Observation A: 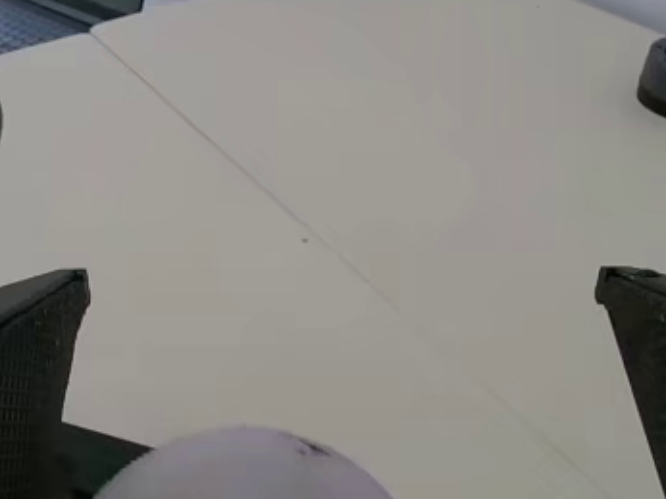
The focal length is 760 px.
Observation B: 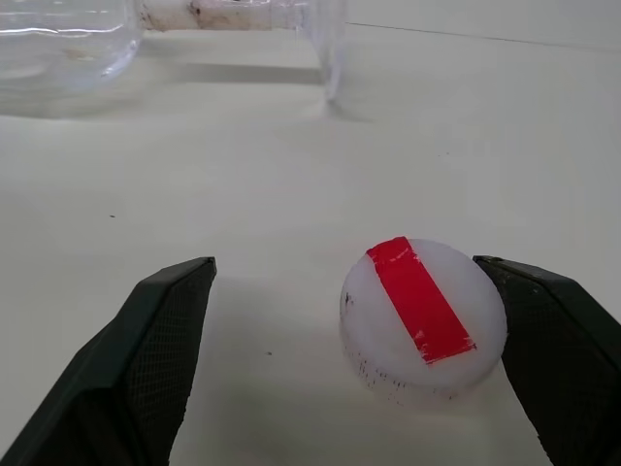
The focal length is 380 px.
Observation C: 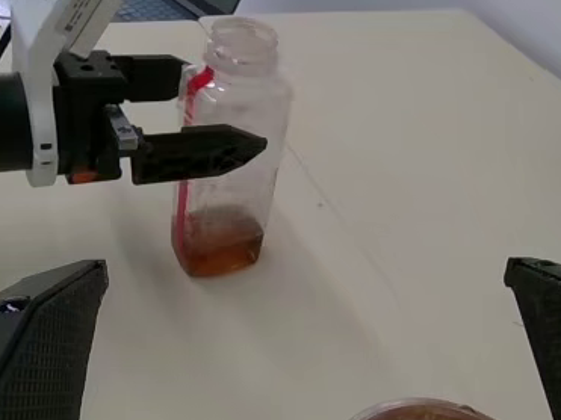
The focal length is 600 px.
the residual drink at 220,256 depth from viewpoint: 36.8cm
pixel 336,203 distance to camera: 45.6cm
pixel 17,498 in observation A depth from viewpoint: 7.6cm
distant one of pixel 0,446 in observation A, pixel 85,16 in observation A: pixel 85,16 in observation A
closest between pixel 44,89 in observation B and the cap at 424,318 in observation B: the cap at 424,318 in observation B
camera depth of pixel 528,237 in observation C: 46.4cm
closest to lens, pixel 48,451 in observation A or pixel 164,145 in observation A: pixel 48,451 in observation A
